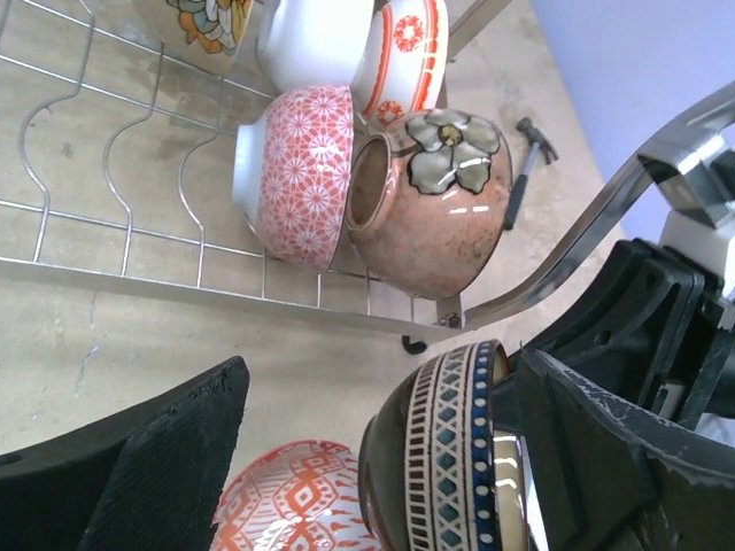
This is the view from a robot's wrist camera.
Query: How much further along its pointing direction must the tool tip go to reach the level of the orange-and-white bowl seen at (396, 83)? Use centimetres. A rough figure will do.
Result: 25 centimetres
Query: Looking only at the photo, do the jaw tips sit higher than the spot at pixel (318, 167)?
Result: no
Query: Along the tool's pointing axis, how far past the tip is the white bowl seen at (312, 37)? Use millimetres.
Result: 232 millimetres
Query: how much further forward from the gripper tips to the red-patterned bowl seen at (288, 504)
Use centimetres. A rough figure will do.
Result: 2 centimetres
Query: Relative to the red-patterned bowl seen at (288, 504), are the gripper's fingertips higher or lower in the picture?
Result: higher
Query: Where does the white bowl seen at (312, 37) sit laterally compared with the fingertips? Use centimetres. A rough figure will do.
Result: left 6 centimetres
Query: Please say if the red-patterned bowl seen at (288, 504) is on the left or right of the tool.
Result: left
